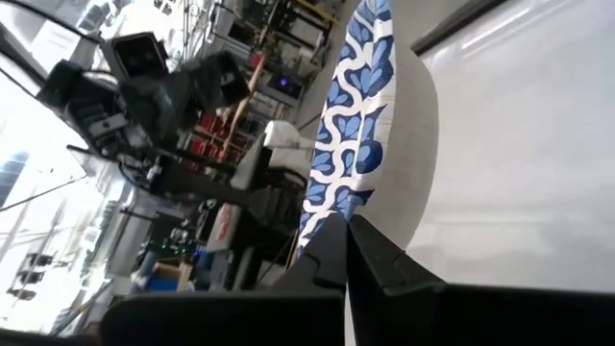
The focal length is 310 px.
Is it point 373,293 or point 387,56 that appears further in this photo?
point 387,56

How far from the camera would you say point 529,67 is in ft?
1.14

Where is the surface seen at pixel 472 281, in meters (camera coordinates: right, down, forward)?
(0.168, 0.111, 0.322)

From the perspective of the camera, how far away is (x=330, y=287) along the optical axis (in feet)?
0.20

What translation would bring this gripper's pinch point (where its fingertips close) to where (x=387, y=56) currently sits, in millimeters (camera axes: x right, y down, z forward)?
(17, -61, 2)

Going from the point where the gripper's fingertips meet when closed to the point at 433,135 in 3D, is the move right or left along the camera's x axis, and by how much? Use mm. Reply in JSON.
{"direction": "right", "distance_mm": 43}

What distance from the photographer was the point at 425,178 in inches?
5.32

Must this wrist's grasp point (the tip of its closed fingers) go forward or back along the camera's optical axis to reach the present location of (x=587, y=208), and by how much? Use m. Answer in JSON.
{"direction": "forward", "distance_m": 0.142}

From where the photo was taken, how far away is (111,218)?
3451 mm

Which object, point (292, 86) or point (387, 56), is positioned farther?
point (292, 86)

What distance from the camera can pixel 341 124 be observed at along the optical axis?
20.0 centimetres

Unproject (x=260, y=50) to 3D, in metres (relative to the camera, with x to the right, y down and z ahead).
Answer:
(-0.646, -1.603, 4.006)

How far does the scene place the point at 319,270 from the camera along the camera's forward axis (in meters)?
0.07

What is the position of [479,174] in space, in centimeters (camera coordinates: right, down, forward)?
(19.7, 0.0, 36.2)

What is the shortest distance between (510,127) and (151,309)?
39.8 cm

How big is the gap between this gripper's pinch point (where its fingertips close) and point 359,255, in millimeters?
31

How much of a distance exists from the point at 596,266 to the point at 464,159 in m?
0.18

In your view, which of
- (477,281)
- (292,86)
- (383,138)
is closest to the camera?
(383,138)

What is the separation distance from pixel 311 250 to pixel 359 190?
0.04 metres

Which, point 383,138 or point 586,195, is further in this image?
point 586,195

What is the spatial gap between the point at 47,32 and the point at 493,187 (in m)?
3.25

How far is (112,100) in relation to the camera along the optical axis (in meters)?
0.33

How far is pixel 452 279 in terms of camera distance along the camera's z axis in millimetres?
344

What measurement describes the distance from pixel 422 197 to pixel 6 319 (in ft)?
13.64

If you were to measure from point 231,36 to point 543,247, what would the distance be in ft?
14.24

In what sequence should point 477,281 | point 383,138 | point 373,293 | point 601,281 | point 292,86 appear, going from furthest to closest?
point 292,86 → point 477,281 → point 601,281 → point 383,138 → point 373,293

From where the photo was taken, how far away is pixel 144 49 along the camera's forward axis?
34.9 centimetres
